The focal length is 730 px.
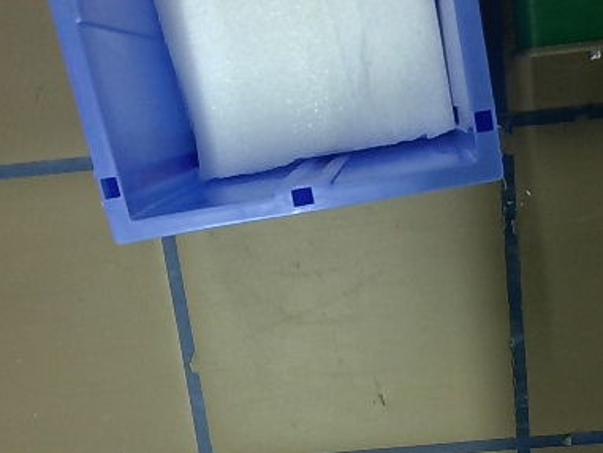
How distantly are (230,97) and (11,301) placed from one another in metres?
0.230

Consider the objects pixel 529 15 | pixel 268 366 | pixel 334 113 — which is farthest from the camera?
pixel 268 366

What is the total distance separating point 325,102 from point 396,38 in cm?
5.8

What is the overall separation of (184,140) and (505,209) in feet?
0.717

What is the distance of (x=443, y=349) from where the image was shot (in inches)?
20.48

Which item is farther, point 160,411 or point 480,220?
point 160,411

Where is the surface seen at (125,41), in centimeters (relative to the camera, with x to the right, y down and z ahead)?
(-9.5, -10.0, 42.3)

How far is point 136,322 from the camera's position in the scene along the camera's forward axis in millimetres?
547

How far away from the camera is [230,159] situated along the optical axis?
479 millimetres

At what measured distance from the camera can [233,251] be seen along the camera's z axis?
527mm

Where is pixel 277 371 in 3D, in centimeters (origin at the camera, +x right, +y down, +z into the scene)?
(-1.7, 10.7, 54.0)

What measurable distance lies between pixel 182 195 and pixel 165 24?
10.9 centimetres

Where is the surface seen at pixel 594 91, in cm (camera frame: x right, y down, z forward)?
(19.3, -9.0, 47.4)

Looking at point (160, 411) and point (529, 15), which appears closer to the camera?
point (529, 15)

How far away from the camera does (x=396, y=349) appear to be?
0.525m

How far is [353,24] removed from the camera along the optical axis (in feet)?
1.492

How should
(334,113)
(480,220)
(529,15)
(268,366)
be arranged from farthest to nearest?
(268,366) → (480,220) → (334,113) → (529,15)

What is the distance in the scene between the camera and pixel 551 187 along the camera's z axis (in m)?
0.489

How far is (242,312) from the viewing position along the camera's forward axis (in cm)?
53.5

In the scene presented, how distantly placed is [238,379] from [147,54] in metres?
0.237

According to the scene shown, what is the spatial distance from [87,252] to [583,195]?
1.146ft

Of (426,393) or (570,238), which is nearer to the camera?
(570,238)

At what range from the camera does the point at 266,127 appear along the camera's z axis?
47.3 cm
